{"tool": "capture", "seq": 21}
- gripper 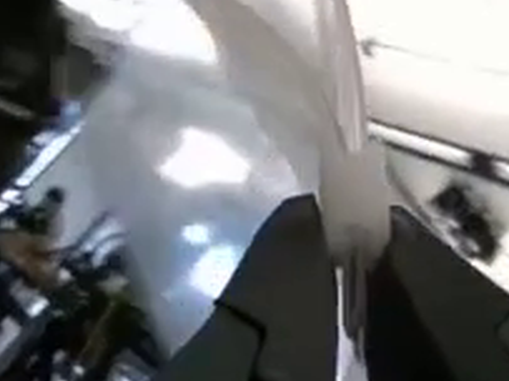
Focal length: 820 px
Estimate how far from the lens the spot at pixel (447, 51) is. 3.91 m.
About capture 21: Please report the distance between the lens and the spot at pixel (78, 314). 4.25 m.
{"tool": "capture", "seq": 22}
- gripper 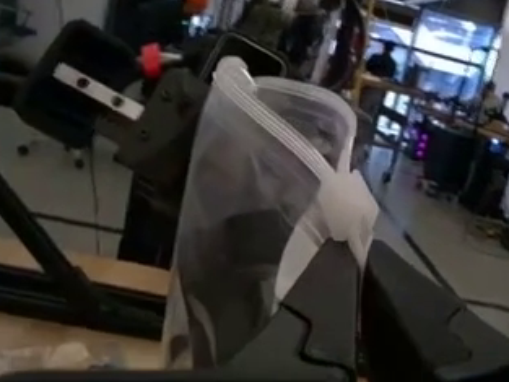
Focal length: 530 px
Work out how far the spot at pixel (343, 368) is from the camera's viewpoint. 0.06 m.
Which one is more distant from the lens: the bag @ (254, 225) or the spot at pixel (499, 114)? The spot at pixel (499, 114).
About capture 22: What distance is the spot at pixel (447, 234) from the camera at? 3.88 m.
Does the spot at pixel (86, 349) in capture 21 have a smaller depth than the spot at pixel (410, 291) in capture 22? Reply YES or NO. NO.
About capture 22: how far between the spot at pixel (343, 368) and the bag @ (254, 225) 0.08 m.
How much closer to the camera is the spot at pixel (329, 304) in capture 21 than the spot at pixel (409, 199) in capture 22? 4.55 m.
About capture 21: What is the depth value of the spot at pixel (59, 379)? 4.14 m.
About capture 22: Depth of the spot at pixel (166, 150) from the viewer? 0.26 m.
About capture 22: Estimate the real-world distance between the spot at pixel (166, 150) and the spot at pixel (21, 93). 0.08 m.
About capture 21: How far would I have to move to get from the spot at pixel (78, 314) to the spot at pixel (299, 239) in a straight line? 4.30 m.
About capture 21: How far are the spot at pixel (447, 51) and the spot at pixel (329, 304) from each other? 4.00 m.
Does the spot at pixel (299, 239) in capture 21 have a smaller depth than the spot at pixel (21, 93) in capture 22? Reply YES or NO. YES.
